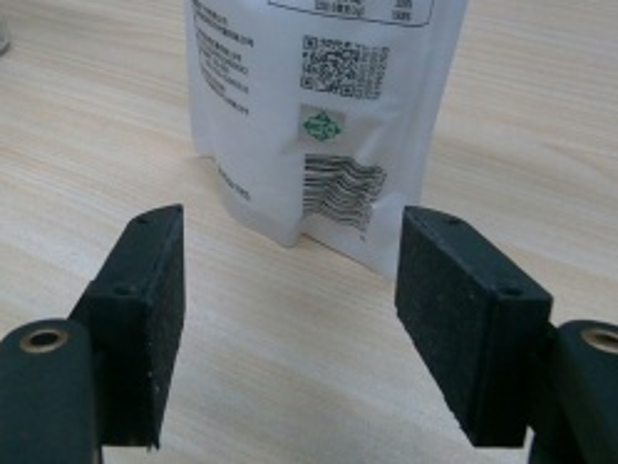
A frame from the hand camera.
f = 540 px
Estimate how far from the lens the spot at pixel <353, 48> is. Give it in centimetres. 13.2
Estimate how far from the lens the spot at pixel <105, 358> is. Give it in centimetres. 7.0
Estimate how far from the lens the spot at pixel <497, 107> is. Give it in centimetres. 26.7
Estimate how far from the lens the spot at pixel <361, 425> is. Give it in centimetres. 15.3
